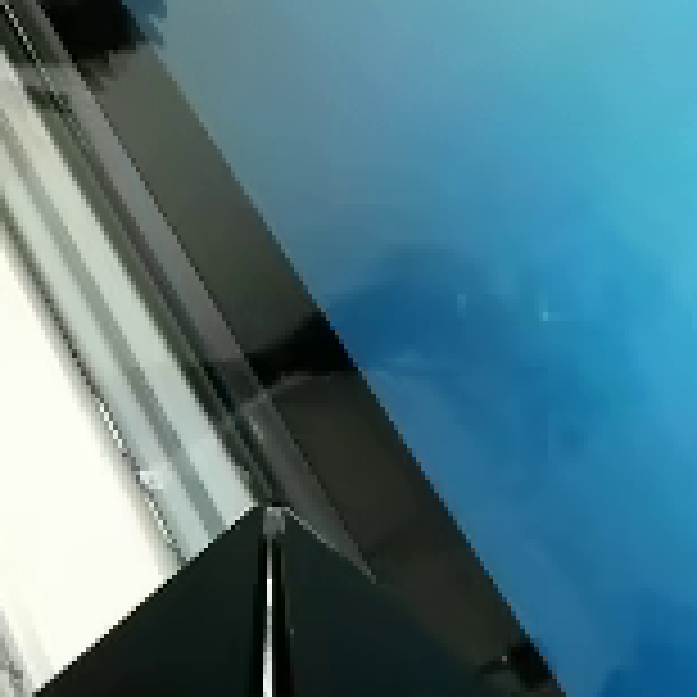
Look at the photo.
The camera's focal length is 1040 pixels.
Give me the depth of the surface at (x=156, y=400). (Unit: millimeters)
About 434mm.

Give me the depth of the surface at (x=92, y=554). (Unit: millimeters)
About 421mm.

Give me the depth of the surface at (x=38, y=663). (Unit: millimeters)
About 416mm.

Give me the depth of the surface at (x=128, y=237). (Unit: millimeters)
About 464mm.

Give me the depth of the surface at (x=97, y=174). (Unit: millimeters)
About 482mm.

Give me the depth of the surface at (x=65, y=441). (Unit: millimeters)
About 443mm.

